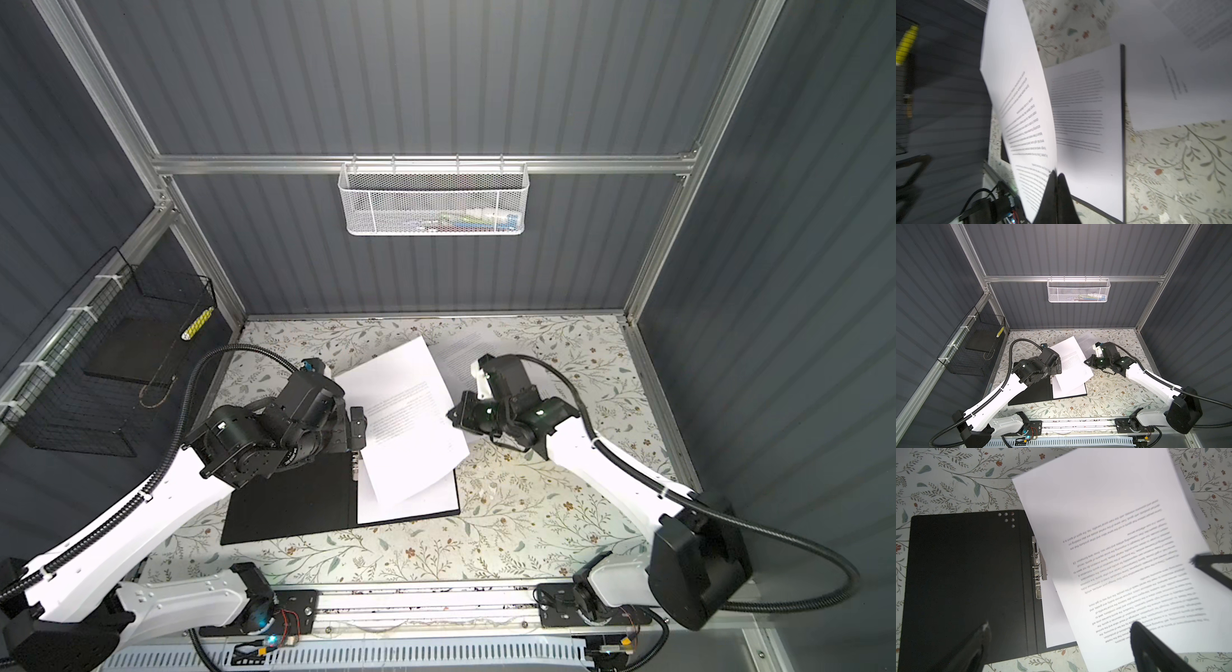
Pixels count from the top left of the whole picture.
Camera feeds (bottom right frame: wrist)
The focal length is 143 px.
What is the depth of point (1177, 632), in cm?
19.7
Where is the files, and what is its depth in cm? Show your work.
Position in the image: (1120, 532)
Endpoints: (1060, 600), (1202, 535)
Apparent size = √((1202 − 1060)² + (600 − 535)²) = 156 px
Physical size ≈ 20.9 cm
Distance from the camera = focal length × physical size ÷ apparent size = 143 × 20.9 ÷ 156 = 19.2 cm
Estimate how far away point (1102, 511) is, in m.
0.200
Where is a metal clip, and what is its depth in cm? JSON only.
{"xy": [1038, 571], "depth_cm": 33.0}
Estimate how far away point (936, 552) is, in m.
0.311
